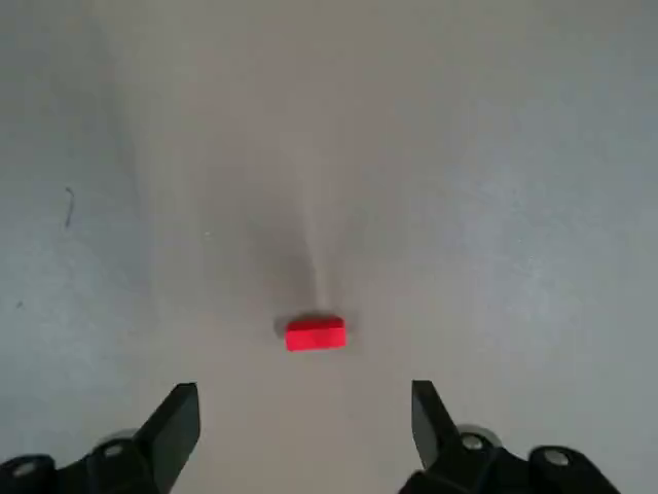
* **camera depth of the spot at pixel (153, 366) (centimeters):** 22.2
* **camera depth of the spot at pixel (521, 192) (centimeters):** 20.4
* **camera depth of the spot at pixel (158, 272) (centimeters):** 21.1
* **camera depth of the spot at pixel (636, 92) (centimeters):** 19.4
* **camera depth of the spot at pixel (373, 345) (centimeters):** 22.2
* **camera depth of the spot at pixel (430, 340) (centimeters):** 22.2
